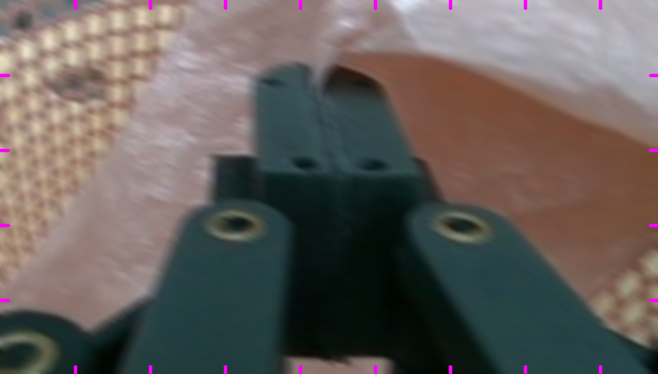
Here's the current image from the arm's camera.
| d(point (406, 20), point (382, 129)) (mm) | 31 |
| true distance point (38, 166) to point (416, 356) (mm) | 236 |
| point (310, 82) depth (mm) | 119 |
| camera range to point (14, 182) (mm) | 265 |
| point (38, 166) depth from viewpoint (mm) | 275 |
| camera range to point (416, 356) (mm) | 81 |
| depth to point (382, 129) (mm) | 99 |
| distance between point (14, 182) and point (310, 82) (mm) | 193 |
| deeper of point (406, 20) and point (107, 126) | point (107, 126) |
